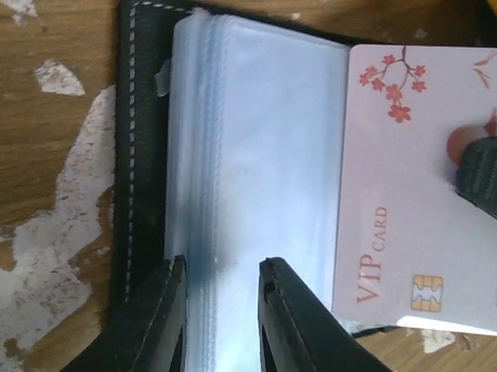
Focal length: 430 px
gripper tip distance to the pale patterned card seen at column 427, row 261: 7.0 cm.
